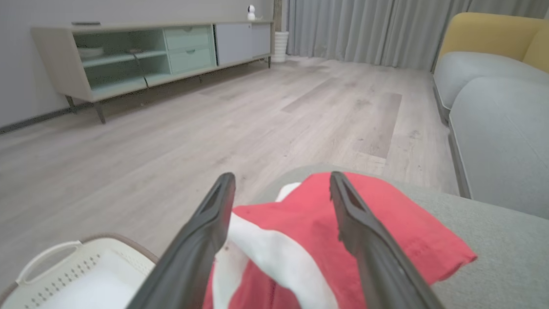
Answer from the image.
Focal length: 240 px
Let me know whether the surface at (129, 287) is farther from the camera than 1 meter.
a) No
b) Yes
a
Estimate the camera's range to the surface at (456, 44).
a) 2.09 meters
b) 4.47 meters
a
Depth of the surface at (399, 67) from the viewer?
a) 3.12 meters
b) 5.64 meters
a
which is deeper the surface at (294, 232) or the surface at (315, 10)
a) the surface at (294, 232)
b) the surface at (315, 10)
b
